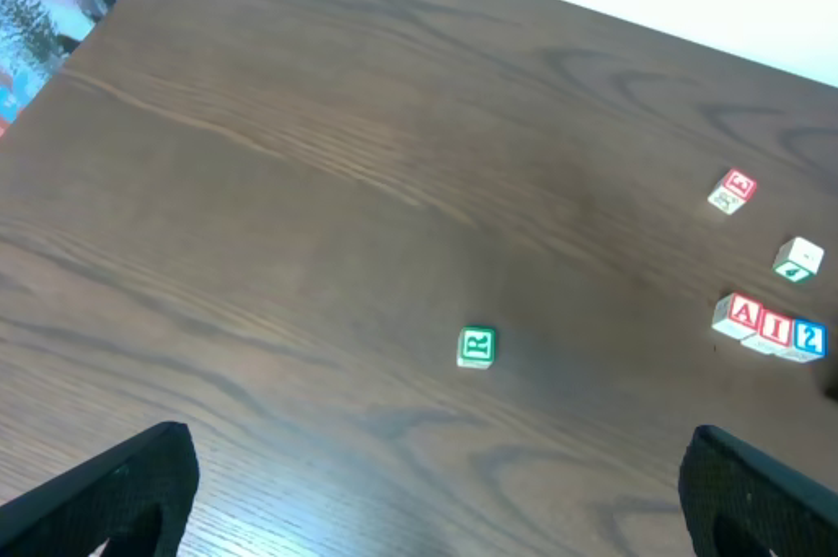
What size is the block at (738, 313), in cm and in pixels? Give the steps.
Physical size ≈ 3.7 cm
Opposite edges: (729, 334), (745, 298)
Size in pixels = √((745 − 729)² + (334 − 298)²) = 39 px
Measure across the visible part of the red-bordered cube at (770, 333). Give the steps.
Physical size ≈ 3.9 cm
Opposite edges: (762, 353), (778, 315)
Size in pixels = √((778 − 762)² + (353 − 315)²) = 41 px
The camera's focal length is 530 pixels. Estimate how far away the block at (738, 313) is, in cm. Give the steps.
Depth = focal length × physical size / size in pixels = 530 × 3.7 / 39 = 50.3 cm
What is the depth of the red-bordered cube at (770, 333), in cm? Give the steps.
Depth = focal length × physical size / size in pixels = 530 × 3.9 / 41 = 50.4 cm
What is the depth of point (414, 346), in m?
0.50
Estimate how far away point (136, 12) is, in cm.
63.5
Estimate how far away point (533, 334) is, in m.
0.51
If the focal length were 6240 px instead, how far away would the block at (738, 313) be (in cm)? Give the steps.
Depth = focal length × physical size / size in pixels = 6240 × 3.7 / 39 = 592.0 cm
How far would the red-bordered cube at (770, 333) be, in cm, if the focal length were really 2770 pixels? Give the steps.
Depth = focal length × physical size / size in pixels = 2770 × 3.9 / 41 = 263.5 cm
